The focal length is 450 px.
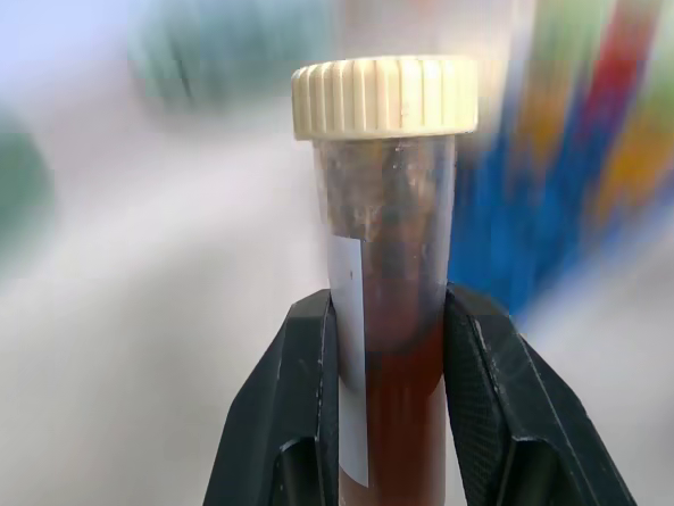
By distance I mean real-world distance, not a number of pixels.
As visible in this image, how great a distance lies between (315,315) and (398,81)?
1.61 inches

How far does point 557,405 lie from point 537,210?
223 millimetres

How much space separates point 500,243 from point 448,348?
18.2 centimetres

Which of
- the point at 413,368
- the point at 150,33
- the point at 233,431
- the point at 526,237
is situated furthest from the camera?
the point at 150,33

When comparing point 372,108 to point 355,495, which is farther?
point 355,495

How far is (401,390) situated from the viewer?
0.085 m

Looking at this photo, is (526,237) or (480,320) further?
(526,237)

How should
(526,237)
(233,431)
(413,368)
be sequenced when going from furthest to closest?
(526,237) > (413,368) > (233,431)

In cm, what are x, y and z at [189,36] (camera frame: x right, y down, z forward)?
(-13.9, -20.3, 42.7)

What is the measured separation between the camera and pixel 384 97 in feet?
0.227

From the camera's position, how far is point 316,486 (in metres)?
0.061

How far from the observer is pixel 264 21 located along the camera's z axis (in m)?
0.404

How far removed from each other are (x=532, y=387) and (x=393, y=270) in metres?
0.028

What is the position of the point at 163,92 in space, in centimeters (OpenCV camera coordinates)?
(-16.3, -15.1, 42.8)

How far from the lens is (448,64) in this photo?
0.071m

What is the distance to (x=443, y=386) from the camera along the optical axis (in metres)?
0.090

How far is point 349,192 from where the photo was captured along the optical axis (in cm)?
7.7

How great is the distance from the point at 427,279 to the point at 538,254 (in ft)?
0.636

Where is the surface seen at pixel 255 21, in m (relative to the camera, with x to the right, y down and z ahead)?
(-0.073, -0.208, 0.407)

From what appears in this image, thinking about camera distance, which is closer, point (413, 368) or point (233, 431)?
point (233, 431)

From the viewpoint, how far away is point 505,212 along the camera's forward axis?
0.261 m

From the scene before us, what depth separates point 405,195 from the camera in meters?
0.075

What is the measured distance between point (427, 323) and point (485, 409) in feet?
0.072
